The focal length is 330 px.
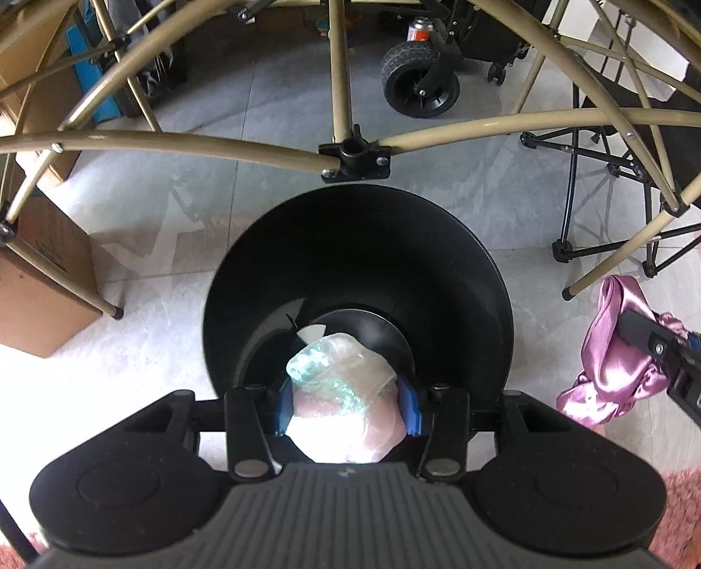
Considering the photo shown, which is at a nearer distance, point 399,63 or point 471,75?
point 399,63

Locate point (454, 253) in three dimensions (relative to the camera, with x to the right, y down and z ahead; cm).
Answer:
(8.8, -3.3, 26.4)

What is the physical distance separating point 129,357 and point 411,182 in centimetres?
61.4

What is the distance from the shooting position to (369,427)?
0.114m

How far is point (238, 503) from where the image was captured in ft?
0.154

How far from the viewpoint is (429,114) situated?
2.126ft

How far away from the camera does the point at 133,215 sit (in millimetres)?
569

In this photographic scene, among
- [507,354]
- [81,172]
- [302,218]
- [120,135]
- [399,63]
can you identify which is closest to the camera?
[120,135]

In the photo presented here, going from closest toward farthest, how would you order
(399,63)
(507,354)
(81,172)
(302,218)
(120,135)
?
(120,135) < (507,354) < (302,218) < (399,63) < (81,172)

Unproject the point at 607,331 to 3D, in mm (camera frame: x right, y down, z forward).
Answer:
(156, 24, 152)

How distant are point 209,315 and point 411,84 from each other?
649 mm

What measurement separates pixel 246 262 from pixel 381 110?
60.7cm

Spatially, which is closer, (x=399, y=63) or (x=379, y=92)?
(x=399, y=63)

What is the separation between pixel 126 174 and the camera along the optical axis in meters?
0.610

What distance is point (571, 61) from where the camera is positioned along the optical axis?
116mm

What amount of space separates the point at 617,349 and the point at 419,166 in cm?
55.4

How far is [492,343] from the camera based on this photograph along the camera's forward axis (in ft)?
0.776

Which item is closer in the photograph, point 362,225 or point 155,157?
point 362,225

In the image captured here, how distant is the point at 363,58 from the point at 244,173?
20.85 inches

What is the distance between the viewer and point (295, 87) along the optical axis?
2.330 feet

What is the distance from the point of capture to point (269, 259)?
0.271 meters

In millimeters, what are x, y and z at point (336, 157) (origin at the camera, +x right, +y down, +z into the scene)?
(-9, -93, 212)

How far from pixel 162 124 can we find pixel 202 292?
522mm
